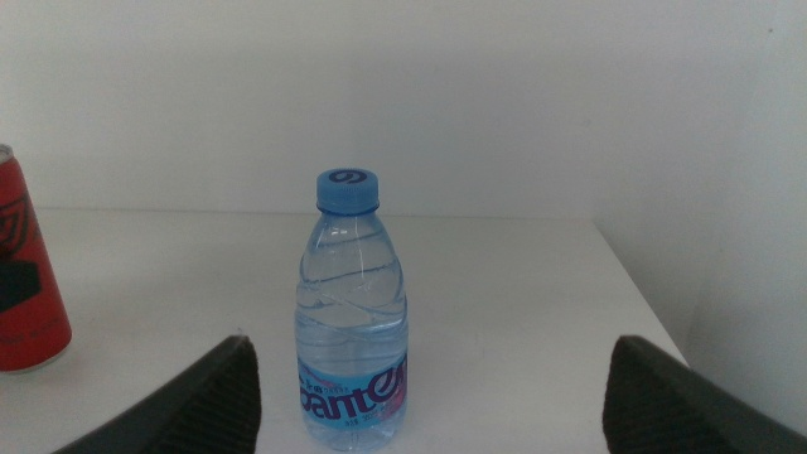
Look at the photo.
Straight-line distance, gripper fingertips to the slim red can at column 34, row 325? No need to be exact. Around 38 cm to the slim red can at column 34, row 325.
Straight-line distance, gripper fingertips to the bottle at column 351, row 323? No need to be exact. Around 20 cm to the bottle at column 351, row 323.
